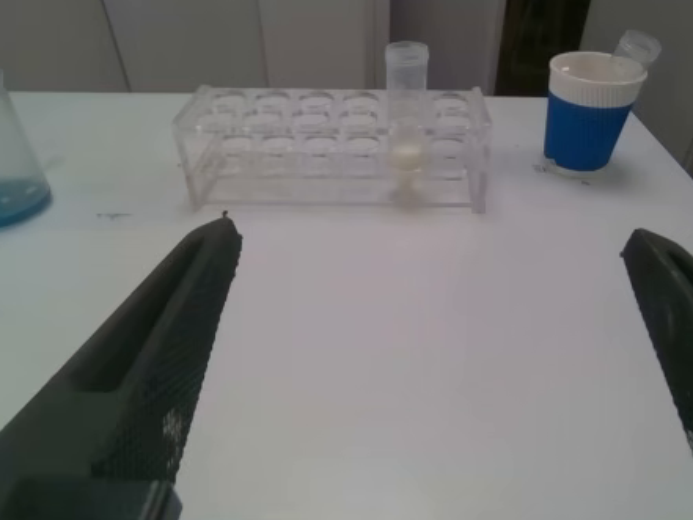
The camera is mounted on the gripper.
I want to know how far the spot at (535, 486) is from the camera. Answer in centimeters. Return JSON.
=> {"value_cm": 23.3}
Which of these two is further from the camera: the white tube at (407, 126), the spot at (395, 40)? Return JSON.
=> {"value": "spot at (395, 40)"}
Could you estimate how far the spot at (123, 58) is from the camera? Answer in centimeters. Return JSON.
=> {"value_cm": 142.9}
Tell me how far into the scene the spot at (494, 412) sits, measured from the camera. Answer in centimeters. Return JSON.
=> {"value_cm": 26.5}
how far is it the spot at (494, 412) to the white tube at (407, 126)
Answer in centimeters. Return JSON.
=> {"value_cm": 21.6}
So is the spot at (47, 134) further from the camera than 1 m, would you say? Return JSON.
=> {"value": false}
